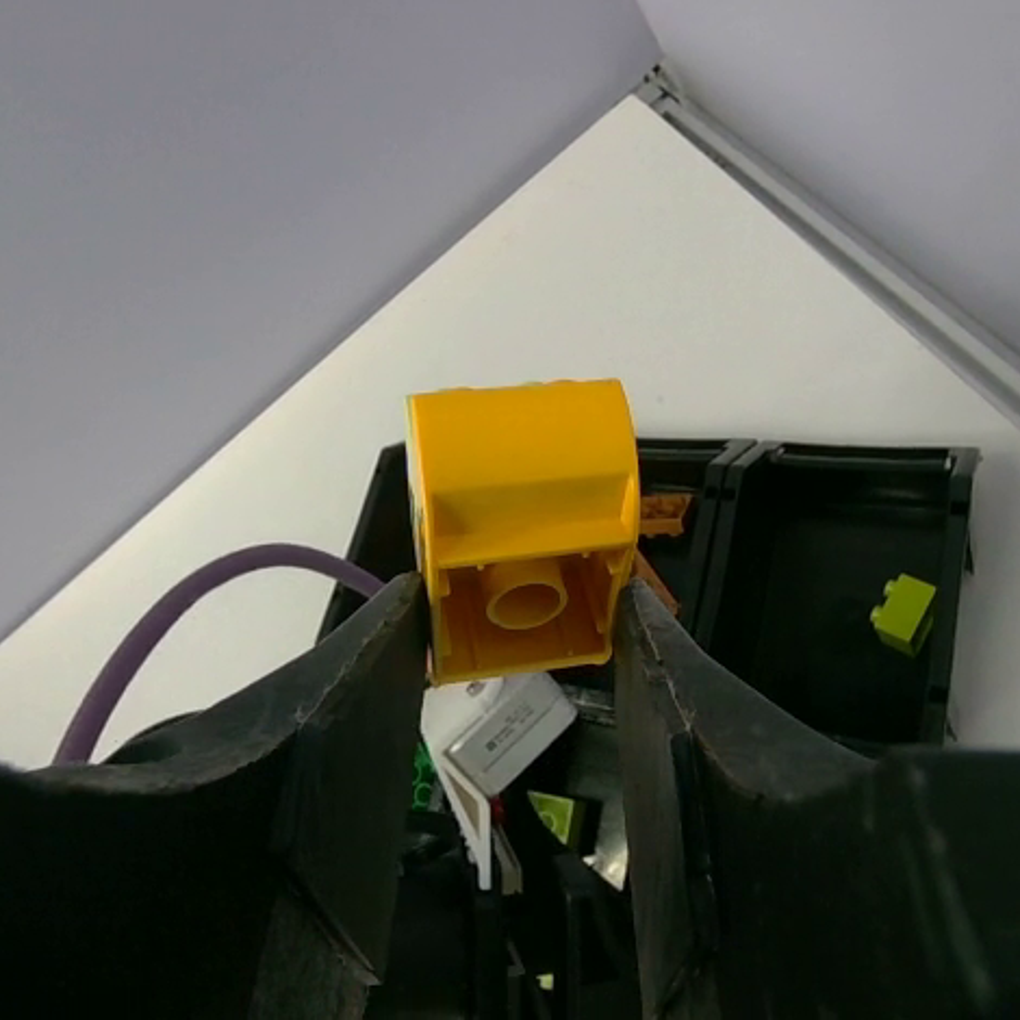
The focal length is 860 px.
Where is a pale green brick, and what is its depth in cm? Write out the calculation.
Pixel: (903, 608)
Endpoints: (889, 644), (921, 580)
Size in pixels = sqrt((921 - 889)**2 + (644 - 580)**2) = 72 px
True size ~ 3.6 cm
Distance = focal length * true size / size in pixels = 860 * 3.6 / 72 = 43.0 cm
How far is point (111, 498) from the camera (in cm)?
78.4
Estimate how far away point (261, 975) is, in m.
0.072
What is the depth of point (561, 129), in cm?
73.3
